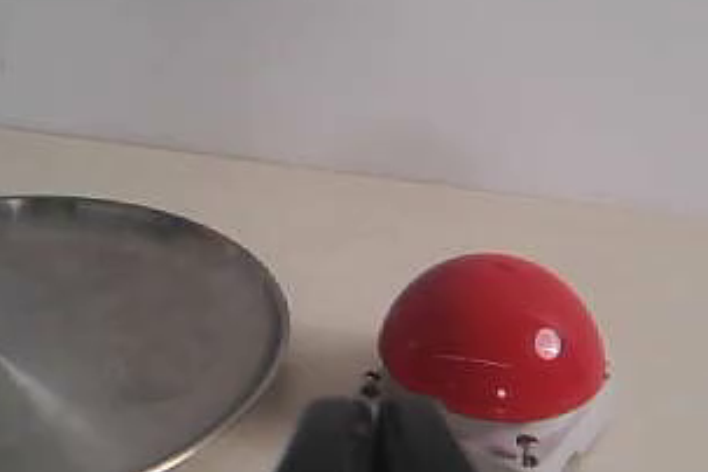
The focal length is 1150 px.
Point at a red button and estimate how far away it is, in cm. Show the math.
Pixel: (494, 339)
Edge pixels: (419, 277), (588, 449)
Size in pixels = sqrt((588 - 419)^2 + (449 - 277)^2) = 241 px
Actual size: about 9.9 cm
Distance from the camera = focal length * actual size / size in pixels = 1150 * 9.9 / 241 = 47.2 cm
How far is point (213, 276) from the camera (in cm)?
57.4
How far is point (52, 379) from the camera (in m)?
0.49
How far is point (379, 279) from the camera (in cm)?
60.6
